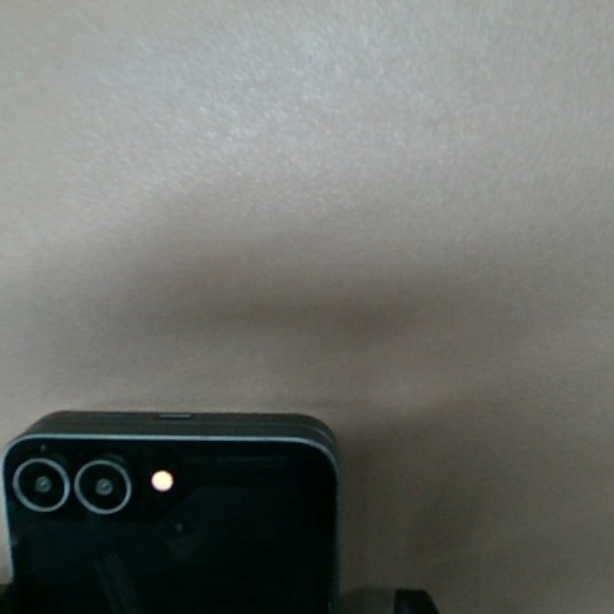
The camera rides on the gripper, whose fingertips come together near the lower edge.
Input: How should the jaws travel relative to themselves to get to the small black folded phone near <174, 585>? Round it.
Output: 0 inches left, then 1 inch up, then 1 inch back
